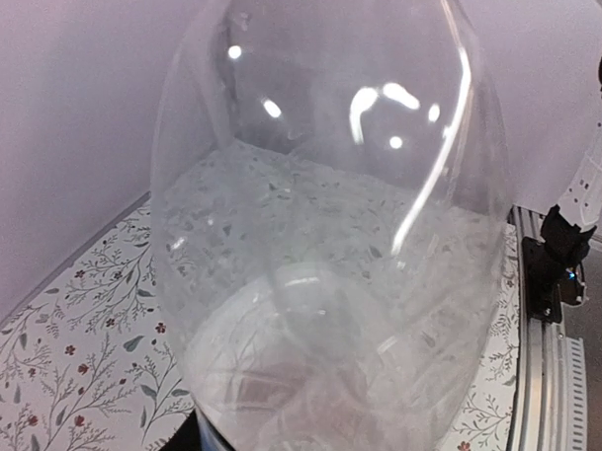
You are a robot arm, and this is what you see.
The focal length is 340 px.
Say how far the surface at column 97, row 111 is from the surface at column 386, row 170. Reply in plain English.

They're about 19.4 inches apart.

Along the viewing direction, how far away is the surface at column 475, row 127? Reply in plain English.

21.3 inches from the camera.

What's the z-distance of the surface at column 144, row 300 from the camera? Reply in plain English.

Maybe 17.7 inches.

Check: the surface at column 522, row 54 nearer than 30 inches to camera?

yes

